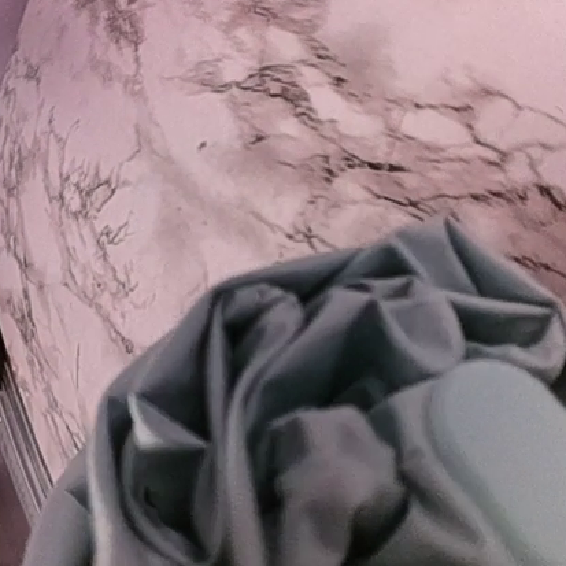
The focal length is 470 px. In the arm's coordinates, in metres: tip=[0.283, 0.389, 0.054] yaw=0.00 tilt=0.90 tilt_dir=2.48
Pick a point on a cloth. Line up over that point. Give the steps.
Cloth: at (362, 436)
Spot straight below the gripper: (376, 478)
Offset right in the picture ≈ 0.028 m, after correcting for the viewing angle (in raw pixels, the point is left of the landing spot)
Offset up in the picture ≈ 0.028 m
Picture right, in the arm's axes = (cos(yaw), sin(yaw)) = (cos(0.00), sin(0.00)) = (1.000, 0.000)
Picture up, in the arm's axes = (-sin(yaw), cos(yaw)) = (0.000, 1.000)
Move = offset right × picture right + offset up × picture up = 0.028 × (1.000, 0.000) + 0.028 × (0.000, 1.000) = (0.028, 0.028) m
Goal = tip + move = (0.283, 0.389) + (0.028, 0.028) = (0.311, 0.417) m
Distance to move = √(0.028² + 0.028²) = 0.040 m
Lined up already (within 0.02 m)? 0.040 ≥ 0.02, so no
